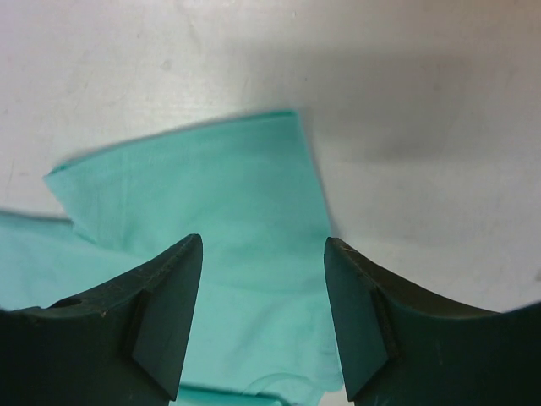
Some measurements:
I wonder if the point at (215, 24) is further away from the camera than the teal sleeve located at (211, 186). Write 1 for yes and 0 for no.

0

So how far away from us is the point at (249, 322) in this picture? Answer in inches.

About 10.8 inches

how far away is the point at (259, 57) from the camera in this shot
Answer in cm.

About 15.2 centimeters

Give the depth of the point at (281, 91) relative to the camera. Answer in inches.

About 6.3 inches

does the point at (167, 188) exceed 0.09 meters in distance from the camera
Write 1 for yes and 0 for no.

1

